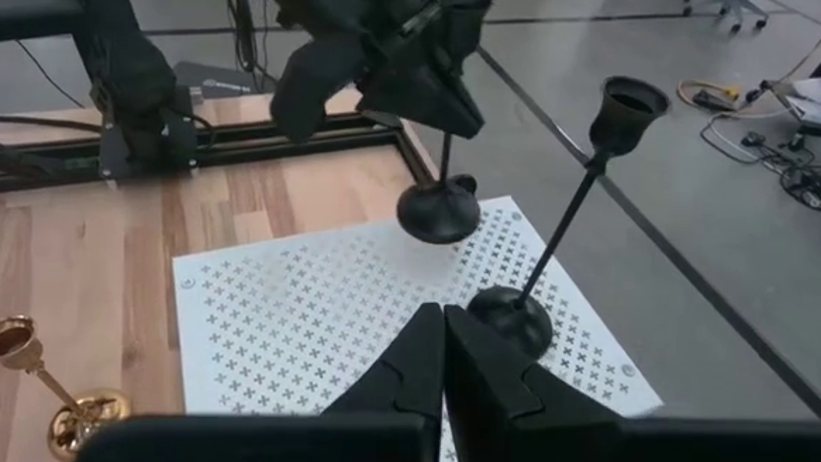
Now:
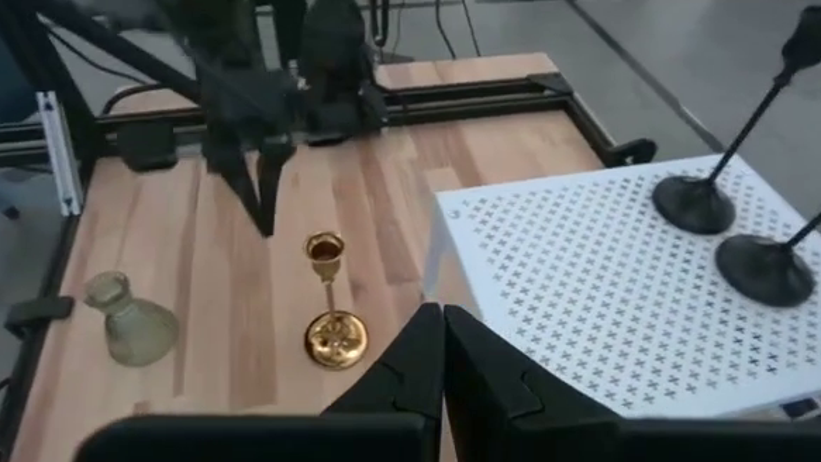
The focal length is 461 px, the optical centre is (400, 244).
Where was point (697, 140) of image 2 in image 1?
[572, 159]
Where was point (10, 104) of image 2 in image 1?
out of view
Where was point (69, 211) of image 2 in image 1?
out of view
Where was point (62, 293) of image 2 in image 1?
out of view
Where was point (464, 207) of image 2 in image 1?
[200, 274]
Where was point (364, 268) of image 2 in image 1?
[144, 330]
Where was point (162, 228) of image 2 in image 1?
out of view
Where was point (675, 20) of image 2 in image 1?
[552, 48]
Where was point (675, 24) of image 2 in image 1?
[552, 52]
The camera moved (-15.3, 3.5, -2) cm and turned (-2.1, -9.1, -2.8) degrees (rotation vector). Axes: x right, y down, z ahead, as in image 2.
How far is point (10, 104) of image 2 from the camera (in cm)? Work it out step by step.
Same point in image 1: out of view, so can't triangulate
Depth ≈ 118.7 cm
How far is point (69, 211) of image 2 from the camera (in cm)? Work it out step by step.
Same point in image 1: out of view, so can't triangulate
Depth ≈ 57.9 cm
